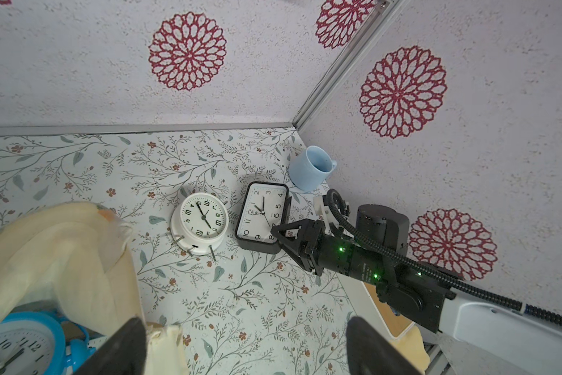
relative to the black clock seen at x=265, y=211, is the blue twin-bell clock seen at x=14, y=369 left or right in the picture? Left.
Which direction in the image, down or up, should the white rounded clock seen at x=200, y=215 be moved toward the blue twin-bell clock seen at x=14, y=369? Down.
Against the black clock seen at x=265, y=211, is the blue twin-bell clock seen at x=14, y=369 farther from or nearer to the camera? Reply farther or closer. Closer.
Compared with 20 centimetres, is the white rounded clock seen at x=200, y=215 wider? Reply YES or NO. NO.
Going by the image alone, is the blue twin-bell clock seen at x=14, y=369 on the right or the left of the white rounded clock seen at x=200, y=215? Left.
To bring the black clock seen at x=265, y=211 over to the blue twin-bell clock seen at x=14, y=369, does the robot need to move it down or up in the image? Down.
